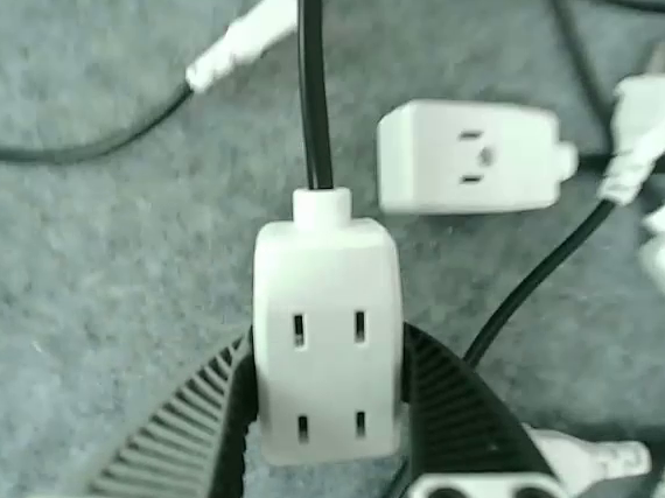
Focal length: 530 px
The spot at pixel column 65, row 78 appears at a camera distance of 5.2 in.
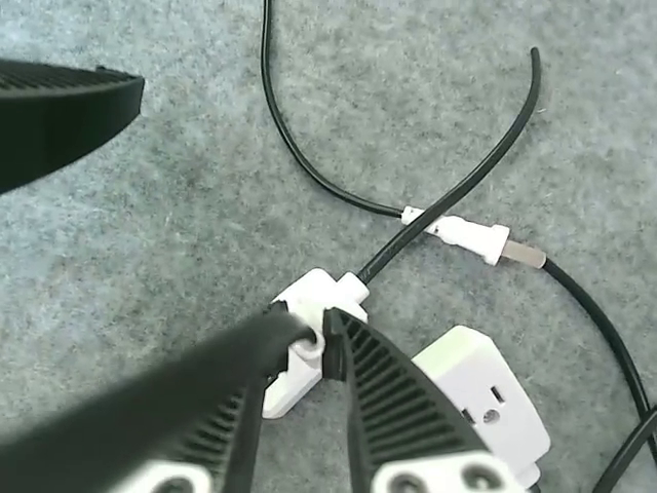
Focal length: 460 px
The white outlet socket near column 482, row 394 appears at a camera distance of 5.8 in.
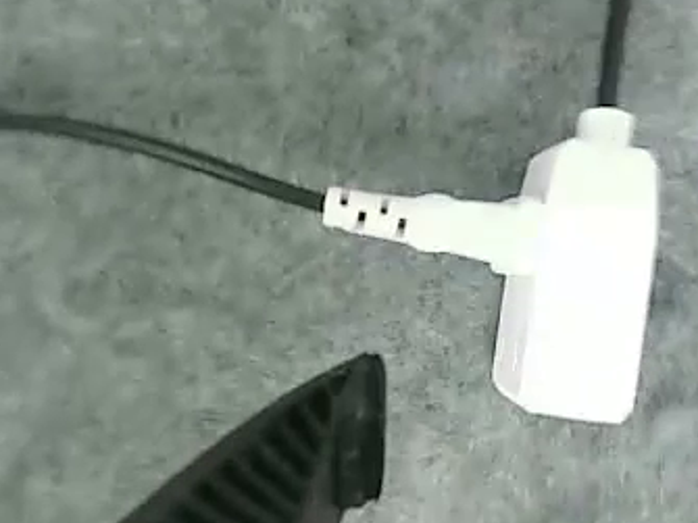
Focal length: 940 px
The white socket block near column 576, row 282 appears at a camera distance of 6.5 in.
